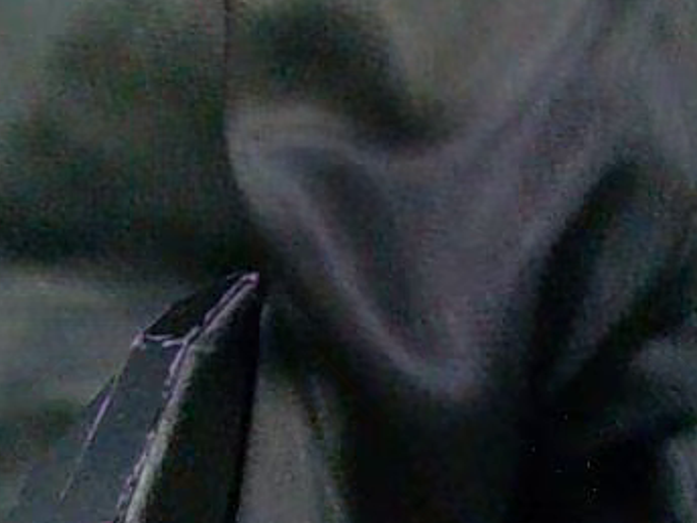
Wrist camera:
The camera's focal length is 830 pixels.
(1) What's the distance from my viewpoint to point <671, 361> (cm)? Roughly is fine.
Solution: Around 9 cm
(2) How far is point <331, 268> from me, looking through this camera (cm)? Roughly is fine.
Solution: Around 9 cm
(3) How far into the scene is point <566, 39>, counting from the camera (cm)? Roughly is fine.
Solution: Around 9 cm
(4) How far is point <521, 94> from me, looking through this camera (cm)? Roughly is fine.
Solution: Around 9 cm
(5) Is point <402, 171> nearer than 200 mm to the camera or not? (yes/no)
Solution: Yes
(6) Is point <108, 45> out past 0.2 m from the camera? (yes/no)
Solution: No
